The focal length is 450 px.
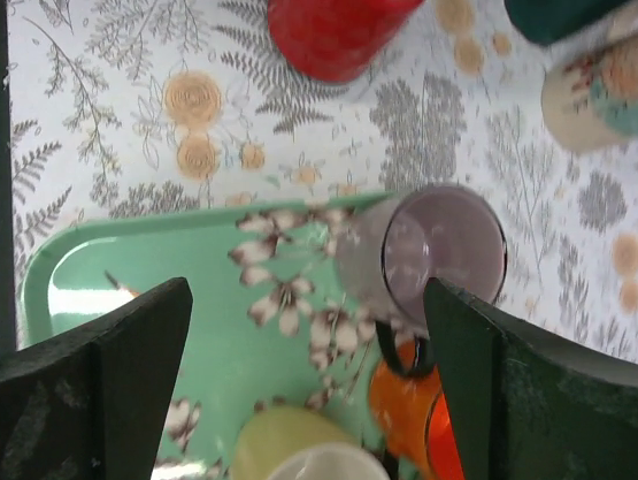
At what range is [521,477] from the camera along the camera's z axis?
0.08 metres

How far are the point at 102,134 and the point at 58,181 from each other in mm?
42

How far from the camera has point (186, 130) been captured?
31.2cm

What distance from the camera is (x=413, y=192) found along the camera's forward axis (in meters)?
0.27

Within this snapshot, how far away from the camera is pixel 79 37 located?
0.29m

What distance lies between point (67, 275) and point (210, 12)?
20.7cm

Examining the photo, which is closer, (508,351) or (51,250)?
(508,351)

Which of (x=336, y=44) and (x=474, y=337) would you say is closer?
(x=474, y=337)

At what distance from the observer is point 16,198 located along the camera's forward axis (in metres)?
0.28

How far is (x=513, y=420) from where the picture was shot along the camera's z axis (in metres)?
0.09

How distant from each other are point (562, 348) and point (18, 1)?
13.88 inches

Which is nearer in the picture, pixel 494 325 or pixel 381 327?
pixel 494 325

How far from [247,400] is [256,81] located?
230 millimetres

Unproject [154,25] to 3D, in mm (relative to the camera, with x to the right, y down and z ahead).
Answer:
(-114, -149, 306)

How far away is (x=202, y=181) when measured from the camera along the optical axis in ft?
1.03

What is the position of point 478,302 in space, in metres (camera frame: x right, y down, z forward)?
(0.041, 0.016, 0.117)

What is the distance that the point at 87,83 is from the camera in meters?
0.29

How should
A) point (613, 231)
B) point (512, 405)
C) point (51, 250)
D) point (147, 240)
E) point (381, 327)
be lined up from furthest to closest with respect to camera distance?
point (613, 231) → point (381, 327) → point (147, 240) → point (51, 250) → point (512, 405)

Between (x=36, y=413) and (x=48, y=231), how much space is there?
25.4 centimetres

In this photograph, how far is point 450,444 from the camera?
0.27 metres

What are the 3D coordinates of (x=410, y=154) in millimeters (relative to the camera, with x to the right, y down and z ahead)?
(75, -70, 368)

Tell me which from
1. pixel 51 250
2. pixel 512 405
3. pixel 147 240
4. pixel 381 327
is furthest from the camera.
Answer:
pixel 381 327

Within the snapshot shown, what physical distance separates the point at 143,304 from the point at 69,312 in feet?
0.67
